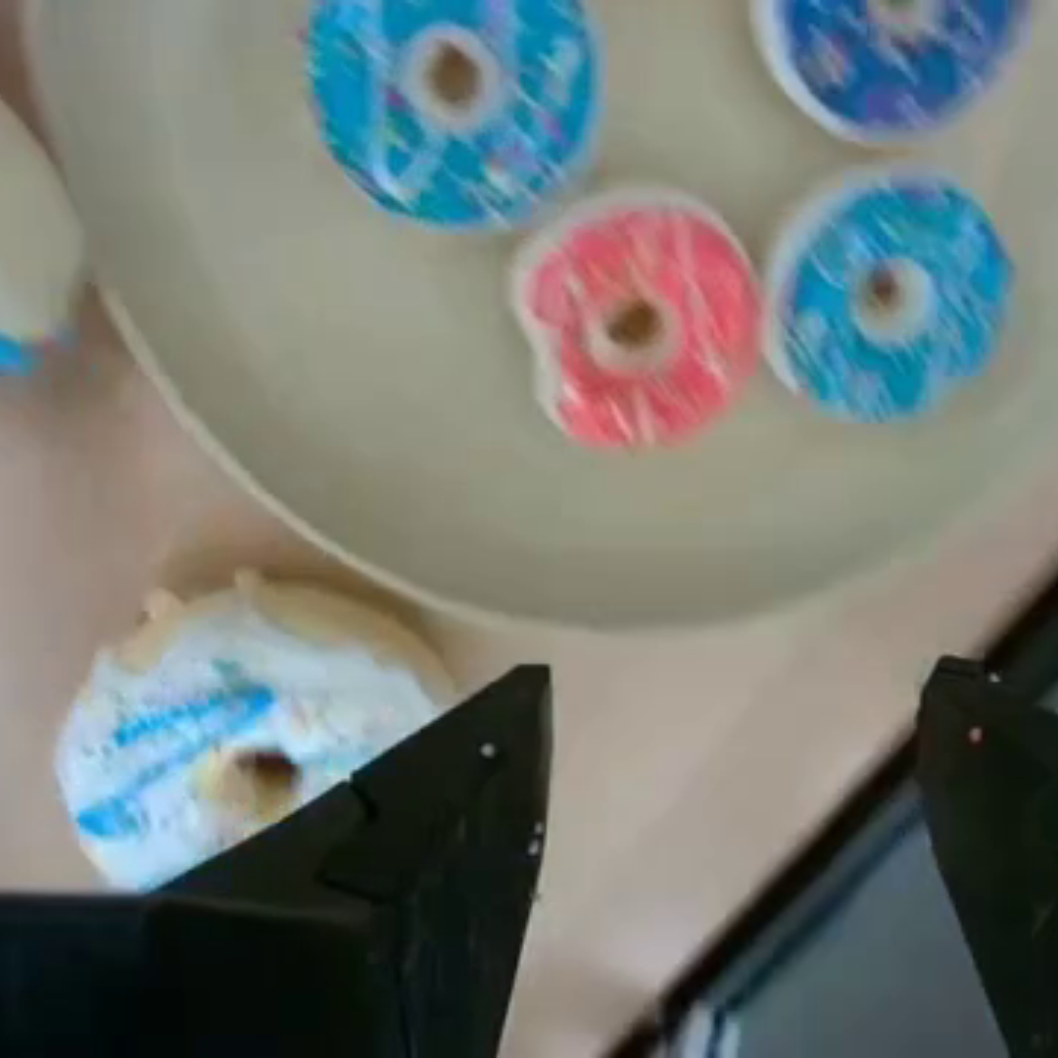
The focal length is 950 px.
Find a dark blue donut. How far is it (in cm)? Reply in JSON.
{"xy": [897, 54], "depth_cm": 16.0}
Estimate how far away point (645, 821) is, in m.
0.26
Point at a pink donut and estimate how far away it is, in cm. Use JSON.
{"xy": [636, 318], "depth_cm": 17.8}
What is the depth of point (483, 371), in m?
0.19
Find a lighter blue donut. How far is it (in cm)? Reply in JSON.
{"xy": [889, 289], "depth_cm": 17.9}
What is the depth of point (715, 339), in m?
0.18
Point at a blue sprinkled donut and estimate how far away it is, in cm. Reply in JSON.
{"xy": [451, 101], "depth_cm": 15.2}
